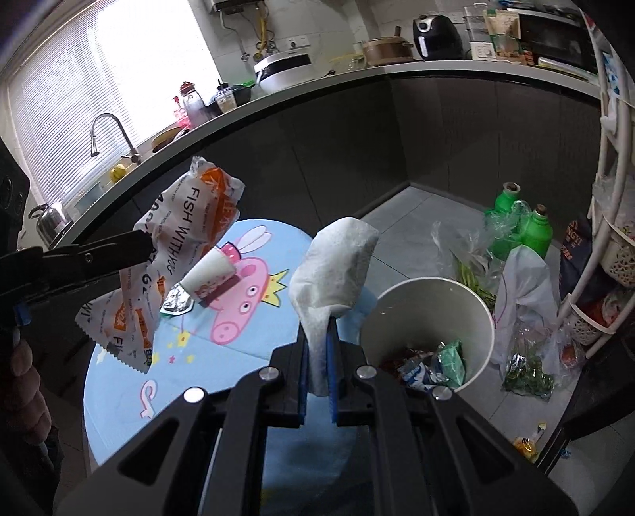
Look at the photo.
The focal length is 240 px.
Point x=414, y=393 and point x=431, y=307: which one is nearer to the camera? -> Point x=414, y=393.
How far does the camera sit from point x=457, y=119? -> 87.1 centimetres.
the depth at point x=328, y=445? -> 17.1 centimetres.
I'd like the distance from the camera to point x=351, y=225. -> 15.7 centimetres.
